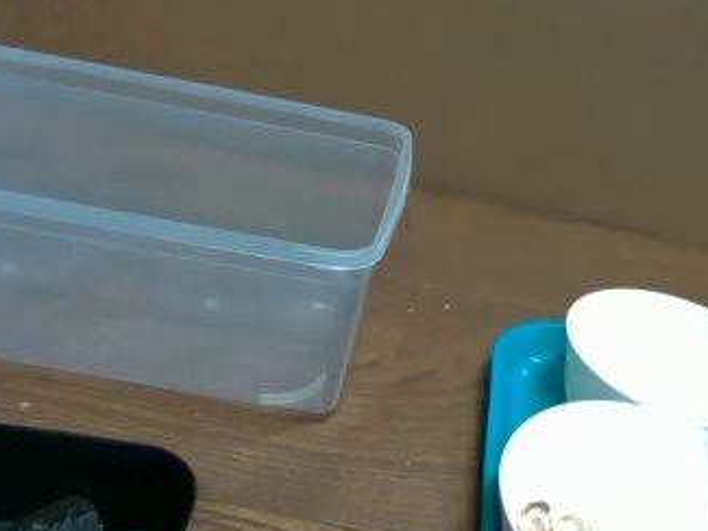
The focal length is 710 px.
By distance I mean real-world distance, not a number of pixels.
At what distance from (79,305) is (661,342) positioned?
0.31m

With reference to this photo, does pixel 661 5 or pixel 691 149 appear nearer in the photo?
pixel 661 5

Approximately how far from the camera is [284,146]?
1.520ft

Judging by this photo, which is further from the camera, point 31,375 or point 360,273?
point 31,375

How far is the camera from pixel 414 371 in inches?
15.55

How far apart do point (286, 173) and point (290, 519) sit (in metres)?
0.24

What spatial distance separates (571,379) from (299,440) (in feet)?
0.46

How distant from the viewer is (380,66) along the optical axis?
57.8 centimetres

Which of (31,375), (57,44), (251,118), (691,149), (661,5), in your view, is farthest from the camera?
(57,44)

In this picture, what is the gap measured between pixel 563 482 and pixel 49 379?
0.25 meters

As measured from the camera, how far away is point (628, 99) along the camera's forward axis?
0.55 m

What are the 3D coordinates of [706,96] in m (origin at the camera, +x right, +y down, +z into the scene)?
(0.280, -0.135, 0.533)

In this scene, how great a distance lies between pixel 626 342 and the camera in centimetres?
39.6

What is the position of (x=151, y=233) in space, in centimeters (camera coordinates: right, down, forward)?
(-8.0, -1.2, 29.7)

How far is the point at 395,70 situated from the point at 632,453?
381 millimetres

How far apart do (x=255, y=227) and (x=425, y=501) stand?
0.804 feet

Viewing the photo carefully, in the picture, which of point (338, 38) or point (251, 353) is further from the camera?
point (338, 38)

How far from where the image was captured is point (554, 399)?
38.1 cm

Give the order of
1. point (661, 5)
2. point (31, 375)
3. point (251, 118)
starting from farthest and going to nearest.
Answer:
point (661, 5), point (251, 118), point (31, 375)

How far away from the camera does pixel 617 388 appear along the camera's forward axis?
0.32 m

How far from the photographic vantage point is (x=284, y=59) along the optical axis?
592 mm

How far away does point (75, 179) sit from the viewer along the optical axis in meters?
0.51

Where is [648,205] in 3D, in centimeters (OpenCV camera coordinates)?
(25.4, -5.2, 58.6)
